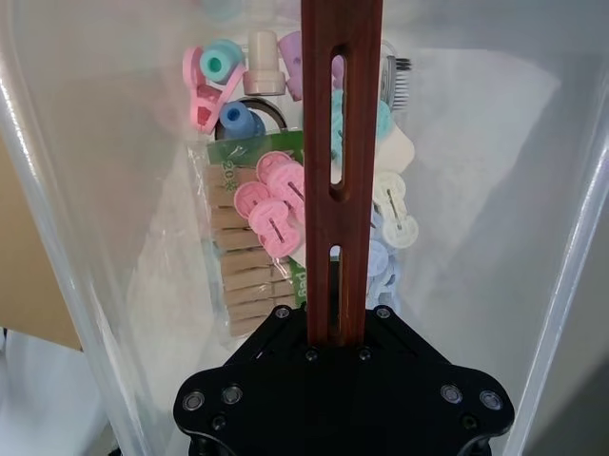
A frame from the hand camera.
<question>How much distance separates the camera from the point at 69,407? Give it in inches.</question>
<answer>Somewhere near 27.1 inches.</answer>
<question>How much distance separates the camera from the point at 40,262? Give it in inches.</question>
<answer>Somewhere near 16.5 inches.</answer>
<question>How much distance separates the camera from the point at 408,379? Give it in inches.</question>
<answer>Somewhere near 4.5 inches.</answer>
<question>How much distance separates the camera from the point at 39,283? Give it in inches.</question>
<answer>Somewhere near 16.9 inches.</answer>
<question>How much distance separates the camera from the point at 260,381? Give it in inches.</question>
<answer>Somewhere near 4.5 inches.</answer>
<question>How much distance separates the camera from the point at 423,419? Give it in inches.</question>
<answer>Somewhere near 4.0 inches.</answer>
